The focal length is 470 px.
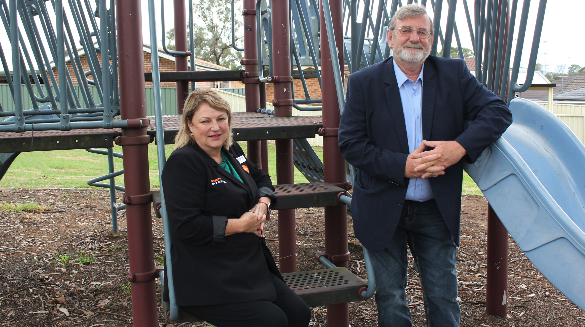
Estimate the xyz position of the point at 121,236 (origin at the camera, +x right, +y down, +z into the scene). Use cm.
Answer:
(-194, 83, 535)

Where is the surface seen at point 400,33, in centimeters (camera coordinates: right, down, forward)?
(49, -59, 213)

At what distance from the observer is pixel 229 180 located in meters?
2.12

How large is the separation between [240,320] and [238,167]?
70cm

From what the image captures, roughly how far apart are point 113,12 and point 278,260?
9.16 feet

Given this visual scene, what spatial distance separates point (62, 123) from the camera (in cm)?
221

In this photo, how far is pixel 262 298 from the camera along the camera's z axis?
6.57 feet

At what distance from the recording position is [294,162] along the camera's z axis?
5961 mm

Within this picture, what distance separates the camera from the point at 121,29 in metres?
2.26

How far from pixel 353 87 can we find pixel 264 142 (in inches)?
103

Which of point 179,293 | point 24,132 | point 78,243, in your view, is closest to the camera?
point 179,293

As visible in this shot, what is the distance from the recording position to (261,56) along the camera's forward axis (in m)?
4.07

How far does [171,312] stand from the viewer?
196cm

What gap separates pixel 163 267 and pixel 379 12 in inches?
73.5

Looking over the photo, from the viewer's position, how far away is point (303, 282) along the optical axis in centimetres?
238

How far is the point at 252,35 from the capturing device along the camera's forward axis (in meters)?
4.54

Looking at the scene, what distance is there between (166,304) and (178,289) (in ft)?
0.48

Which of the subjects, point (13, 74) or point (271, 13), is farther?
point (271, 13)

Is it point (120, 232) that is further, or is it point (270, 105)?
point (270, 105)

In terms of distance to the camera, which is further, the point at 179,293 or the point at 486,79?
the point at 486,79

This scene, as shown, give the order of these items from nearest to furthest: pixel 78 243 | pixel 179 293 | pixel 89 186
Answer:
pixel 179 293 < pixel 78 243 < pixel 89 186

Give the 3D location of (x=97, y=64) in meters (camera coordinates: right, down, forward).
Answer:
(-1.04, -0.53, 2.51)

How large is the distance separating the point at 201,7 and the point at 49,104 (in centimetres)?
3713
